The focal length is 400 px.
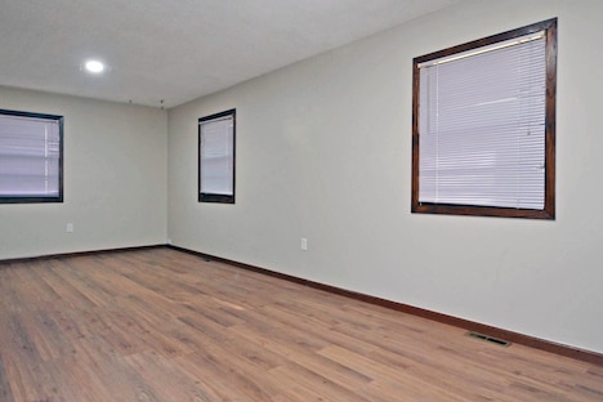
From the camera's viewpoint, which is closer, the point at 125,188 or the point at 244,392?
the point at 244,392

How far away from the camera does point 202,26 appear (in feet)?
11.7

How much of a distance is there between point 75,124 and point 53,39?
9.06ft

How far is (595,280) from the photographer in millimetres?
2388

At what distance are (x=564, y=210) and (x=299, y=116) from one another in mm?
2891

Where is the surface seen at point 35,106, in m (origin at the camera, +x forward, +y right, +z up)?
(6.06, -3.92, 1.41)

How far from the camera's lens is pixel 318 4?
10.2ft

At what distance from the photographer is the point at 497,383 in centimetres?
218

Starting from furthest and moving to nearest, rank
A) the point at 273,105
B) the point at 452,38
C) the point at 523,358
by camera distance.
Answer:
the point at 273,105 > the point at 452,38 > the point at 523,358

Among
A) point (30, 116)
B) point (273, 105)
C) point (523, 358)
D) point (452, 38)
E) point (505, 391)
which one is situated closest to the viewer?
point (505, 391)

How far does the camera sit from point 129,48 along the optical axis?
414cm

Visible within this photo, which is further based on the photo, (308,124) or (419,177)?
(308,124)

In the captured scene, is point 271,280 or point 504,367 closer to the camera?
point 504,367

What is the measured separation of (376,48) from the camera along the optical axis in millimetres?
3682

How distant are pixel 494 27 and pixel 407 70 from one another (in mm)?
764

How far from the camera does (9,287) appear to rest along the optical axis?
4.52 meters

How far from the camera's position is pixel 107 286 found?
448cm

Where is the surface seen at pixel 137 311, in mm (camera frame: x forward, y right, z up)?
(3584, -1435, -966)

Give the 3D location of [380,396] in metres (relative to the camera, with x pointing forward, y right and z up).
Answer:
(2.07, 0.42, -1.01)

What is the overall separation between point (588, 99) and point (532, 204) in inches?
29.0

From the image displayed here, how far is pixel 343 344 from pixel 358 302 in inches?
42.5

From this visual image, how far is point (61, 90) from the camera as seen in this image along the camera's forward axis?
600 centimetres

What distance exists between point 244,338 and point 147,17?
2.73m
